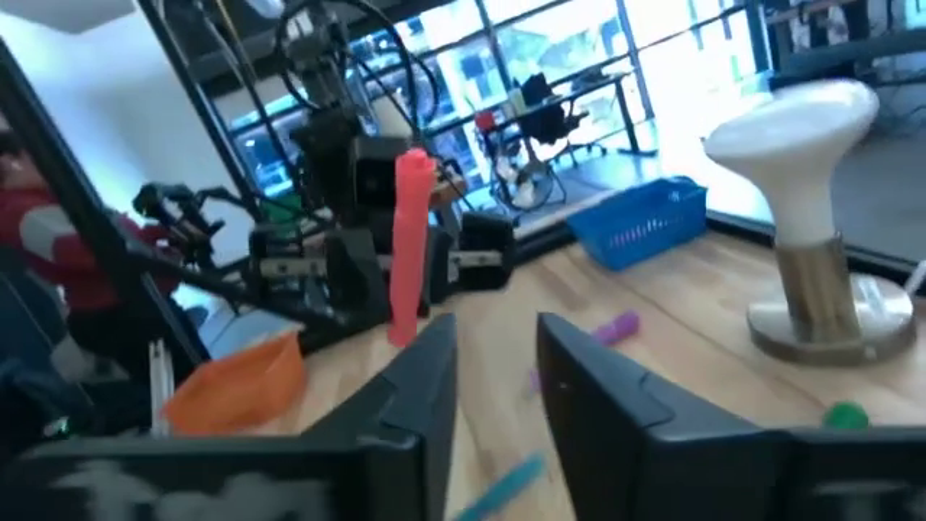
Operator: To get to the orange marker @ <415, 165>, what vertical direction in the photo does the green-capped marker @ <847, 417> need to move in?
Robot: up
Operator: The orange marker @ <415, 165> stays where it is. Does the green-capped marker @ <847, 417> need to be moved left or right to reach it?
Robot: left
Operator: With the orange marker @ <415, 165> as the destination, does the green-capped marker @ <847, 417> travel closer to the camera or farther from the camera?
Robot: closer
